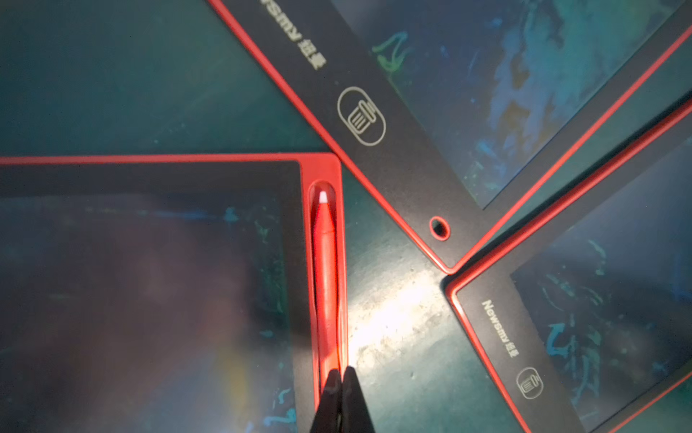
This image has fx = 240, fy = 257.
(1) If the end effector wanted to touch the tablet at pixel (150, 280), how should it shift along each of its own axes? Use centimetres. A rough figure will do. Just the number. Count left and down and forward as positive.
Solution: [7, -3, 1]
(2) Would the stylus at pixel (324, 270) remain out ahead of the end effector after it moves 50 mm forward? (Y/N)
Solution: N.
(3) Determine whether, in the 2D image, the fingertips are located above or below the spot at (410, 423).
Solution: Above.
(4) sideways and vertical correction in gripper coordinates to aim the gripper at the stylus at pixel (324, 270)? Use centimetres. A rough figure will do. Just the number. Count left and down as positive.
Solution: [1, -3]
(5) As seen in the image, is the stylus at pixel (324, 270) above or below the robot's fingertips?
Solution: Above.
